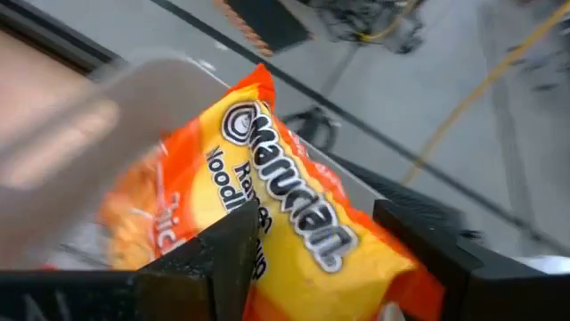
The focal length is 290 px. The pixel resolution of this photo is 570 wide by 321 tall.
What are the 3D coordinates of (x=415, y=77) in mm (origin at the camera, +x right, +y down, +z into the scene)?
(1011, -662, 2233)

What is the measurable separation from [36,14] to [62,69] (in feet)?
0.118

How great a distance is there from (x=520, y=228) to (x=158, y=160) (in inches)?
96.81

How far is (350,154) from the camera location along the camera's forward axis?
1.528 meters

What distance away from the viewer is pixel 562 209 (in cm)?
225.9

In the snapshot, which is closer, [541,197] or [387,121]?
[387,121]

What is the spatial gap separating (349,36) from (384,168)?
107.2cm

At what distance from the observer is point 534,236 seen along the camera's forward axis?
1946 millimetres

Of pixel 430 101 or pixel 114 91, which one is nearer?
pixel 114 91

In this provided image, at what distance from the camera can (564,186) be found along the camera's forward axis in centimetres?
245.4

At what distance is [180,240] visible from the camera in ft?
0.351

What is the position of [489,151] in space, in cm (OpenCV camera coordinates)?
(157.0, -8.3, 219.8)

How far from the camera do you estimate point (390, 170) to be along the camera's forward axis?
63.55 inches

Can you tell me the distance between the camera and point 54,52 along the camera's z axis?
200mm

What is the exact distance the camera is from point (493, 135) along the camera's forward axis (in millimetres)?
2354

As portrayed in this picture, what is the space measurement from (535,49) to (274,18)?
3.600m

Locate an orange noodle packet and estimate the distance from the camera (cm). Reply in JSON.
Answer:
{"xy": [268, 205], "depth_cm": 9.2}

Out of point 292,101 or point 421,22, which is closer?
point 292,101
